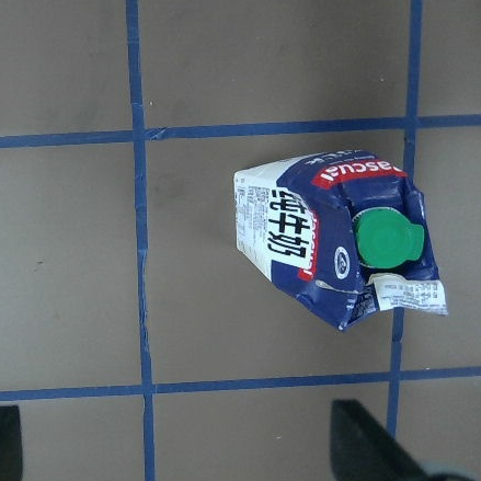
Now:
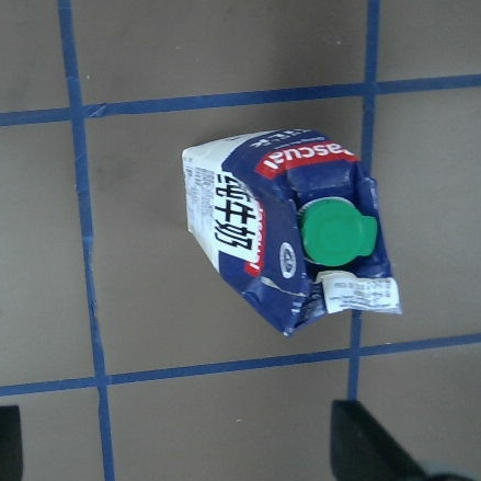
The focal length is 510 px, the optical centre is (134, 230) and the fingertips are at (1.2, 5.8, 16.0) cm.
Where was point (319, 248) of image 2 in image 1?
[371, 252]
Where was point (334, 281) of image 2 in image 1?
[385, 283]
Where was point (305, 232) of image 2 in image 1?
[359, 237]
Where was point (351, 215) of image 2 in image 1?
[401, 223]
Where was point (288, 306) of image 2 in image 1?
[343, 303]
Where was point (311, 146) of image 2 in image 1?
[363, 162]
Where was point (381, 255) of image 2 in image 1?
[429, 260]
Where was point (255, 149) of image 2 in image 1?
[310, 166]
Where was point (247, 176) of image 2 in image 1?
[303, 189]
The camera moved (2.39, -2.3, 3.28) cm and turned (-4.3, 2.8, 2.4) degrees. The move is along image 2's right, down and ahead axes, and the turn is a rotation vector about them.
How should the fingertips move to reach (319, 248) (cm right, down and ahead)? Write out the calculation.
In image 1: (371, 252)
Lens distortion: small
With the camera's turn undone = (371, 252) rotated by (4.3, -2.8, -2.4) degrees = (341, 204)
Parallax in y = 204 − 248 = -44 px
Pixels from centre = 204 − 230 = -26 px
Depth = (focal length × move down − pixels from centre × move ahead) ÷ parallax = (510 × (-2.3) − (-26) × 3.28) ÷ (-44) = (-1173 − (-85.28)) ÷ (-44) = -1087.72 ÷ (-44) = 24.7 cm
Right of the camera = (x − centre x) × depth ÷ focal length = (319 − 134) × 24.7 ÷ 510 = 9.0 cm
Down from the camera = (y − centre y) × depth ÷ focal length = (248 − 230) × 24.7 ÷ 510 = 0.9 cm
Offset = (right, down, depth) − fingertips = (9.0, 0.9, 24.7) − (1.2, 5.8, 16.0) = (7.8, -4.9, 8.7) cm
Would the fingertips close on that exact spot? no
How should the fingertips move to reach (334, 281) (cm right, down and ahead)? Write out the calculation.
In image 1: (385, 283)
Lens distortion: small
With the camera's turn undone = (385, 283) rotated by (4.3, -2.8, -2.4) degrees = (355, 234)
Parallax in y = 234 − 281 = -47 px
Pixels from centre = 234 − 230 = 4 px
Depth = (focal length × move down − pixels from centre × move ahead) ÷ parallax = (510 × (-2.3) − 4 × 3.28) ÷ (-47) = (-1173 − 13.12) ÷ (-47) = -1186.12 ÷ (-47) = 25.2 cm
Right of the camera = (x − centre x) × depth ÷ focal length = (334 − 134) × 25.2 ÷ 510 = 9.9 cm
Down from the camera = (y − centre y) × depth ÷ focal length = (281 − 230) × 25.2 ÷ 510 = 2.5 cm
Offset = (right, down, depth) − fingertips = (9.9, 2.5, 25.2) − (1.2, 5.8, 16.0) = (8.7, -3.3, 9.2) cm
Would the fingertips close on that exact spot? no
